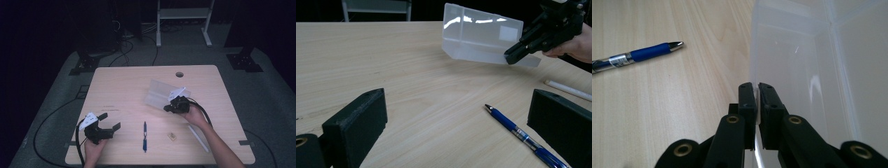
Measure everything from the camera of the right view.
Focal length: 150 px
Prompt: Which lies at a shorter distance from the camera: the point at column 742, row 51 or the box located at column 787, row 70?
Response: The box located at column 787, row 70 sits closer.

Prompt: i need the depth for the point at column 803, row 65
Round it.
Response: It's roughly 12 centimetres from the lens.

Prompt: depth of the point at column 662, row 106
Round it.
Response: The depth is 15 centimetres.

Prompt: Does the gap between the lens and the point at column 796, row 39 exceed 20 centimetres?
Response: no

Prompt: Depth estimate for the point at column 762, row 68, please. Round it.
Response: Looks like 12 centimetres.

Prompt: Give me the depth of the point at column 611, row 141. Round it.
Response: Depth: 13 centimetres.

